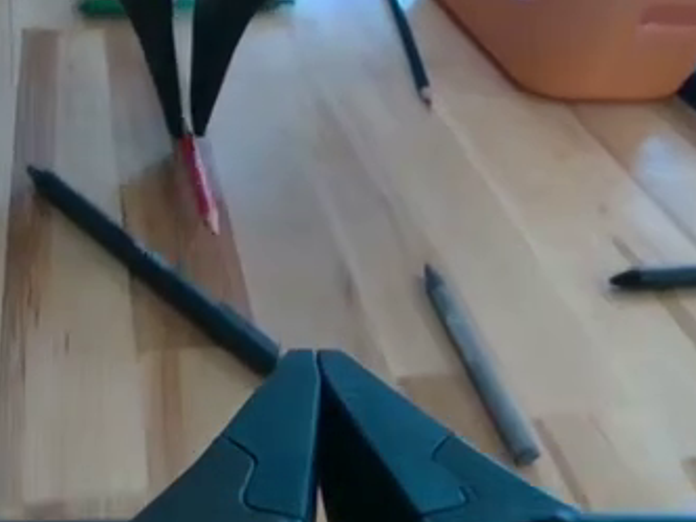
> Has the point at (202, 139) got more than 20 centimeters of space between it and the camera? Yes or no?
Yes
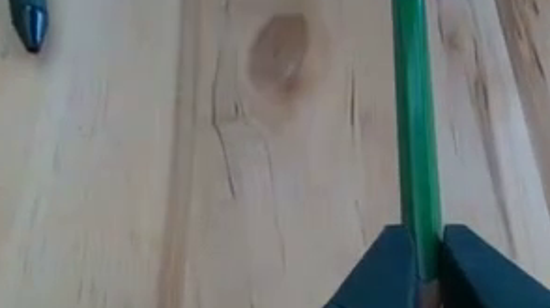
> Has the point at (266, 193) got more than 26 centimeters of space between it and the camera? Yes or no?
No
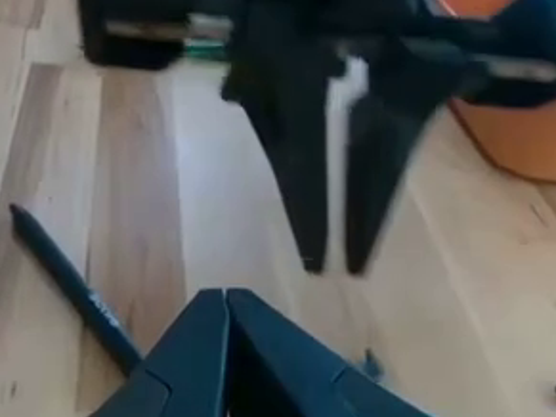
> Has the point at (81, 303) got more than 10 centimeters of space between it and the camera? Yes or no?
Yes
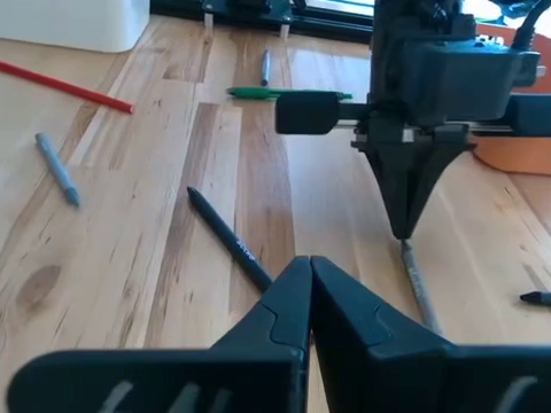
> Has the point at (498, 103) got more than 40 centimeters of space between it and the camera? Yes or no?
No
